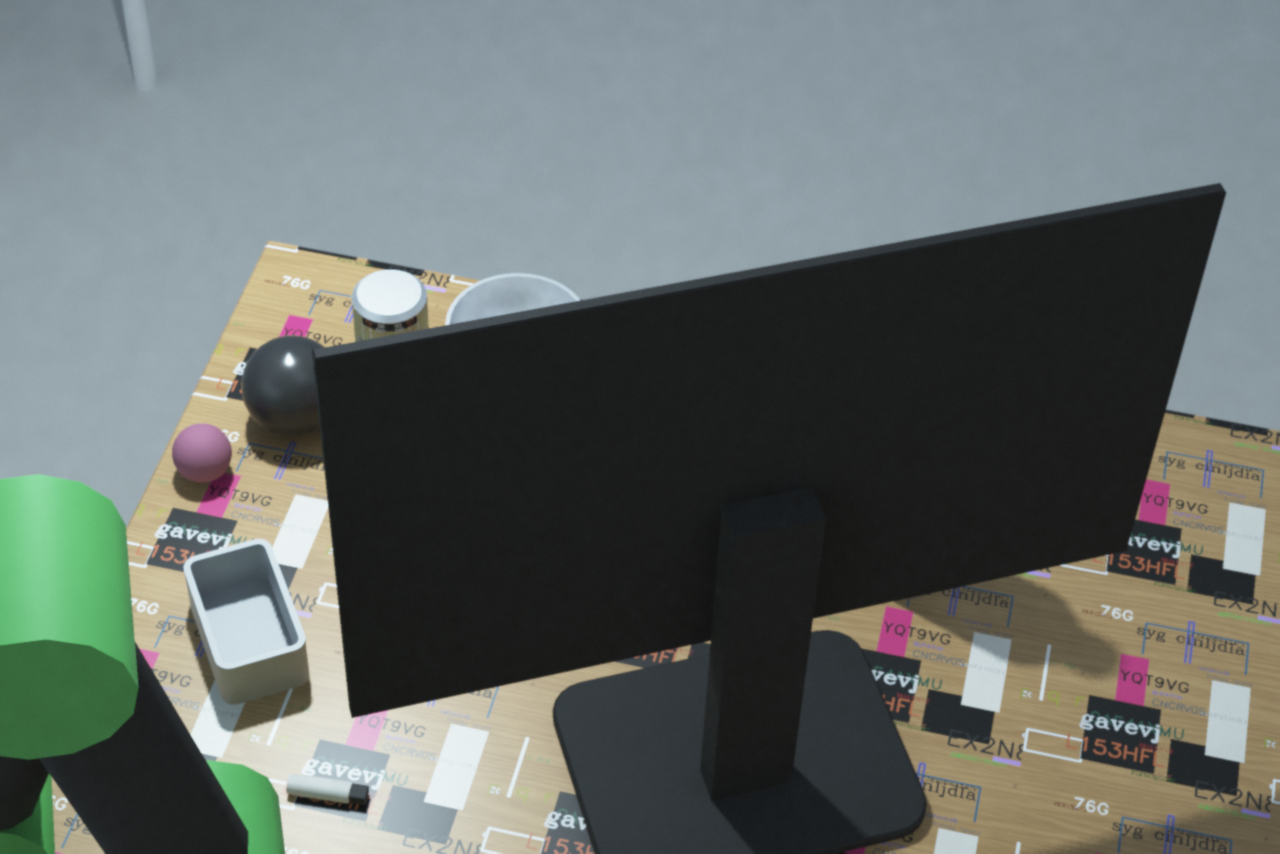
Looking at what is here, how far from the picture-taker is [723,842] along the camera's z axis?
1.57 meters

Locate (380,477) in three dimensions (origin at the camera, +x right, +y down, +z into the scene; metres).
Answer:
(-0.139, 0.027, 1.307)

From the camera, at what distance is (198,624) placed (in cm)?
167.0

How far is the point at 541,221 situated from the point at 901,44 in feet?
1.95

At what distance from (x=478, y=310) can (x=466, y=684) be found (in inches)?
18.62

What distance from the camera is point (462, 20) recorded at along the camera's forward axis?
3.29 m

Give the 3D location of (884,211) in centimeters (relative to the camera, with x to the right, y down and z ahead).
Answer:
(30.6, -27.0, 305.7)

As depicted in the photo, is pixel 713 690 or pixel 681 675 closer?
pixel 713 690

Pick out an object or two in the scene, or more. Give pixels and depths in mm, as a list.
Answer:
- plug (327, 789): 1588 mm

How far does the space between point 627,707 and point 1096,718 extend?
318 mm

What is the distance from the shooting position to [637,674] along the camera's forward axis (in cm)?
165.7

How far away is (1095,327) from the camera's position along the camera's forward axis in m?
1.39

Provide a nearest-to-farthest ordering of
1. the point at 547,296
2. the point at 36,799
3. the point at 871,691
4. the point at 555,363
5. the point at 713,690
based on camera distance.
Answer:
the point at 555,363, the point at 36,799, the point at 713,690, the point at 871,691, the point at 547,296

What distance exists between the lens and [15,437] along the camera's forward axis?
276.6 cm

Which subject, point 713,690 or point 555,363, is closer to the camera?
point 555,363

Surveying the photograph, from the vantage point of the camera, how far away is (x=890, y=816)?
1587 mm

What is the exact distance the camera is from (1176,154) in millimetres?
3145

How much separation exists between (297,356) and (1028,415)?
579mm
